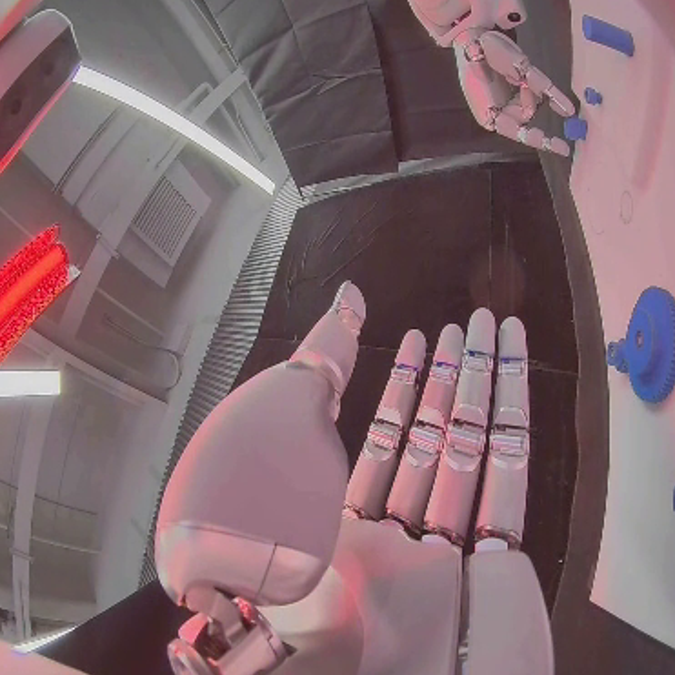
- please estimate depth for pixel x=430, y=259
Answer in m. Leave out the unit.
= 0.855
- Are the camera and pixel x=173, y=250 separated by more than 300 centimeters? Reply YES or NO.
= NO
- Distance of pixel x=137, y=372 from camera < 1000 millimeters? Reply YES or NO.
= NO
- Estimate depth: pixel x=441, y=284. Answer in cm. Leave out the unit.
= 80.0
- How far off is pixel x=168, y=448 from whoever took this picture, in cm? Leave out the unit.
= 139.0
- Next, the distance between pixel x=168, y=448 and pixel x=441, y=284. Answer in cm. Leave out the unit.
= 181.2
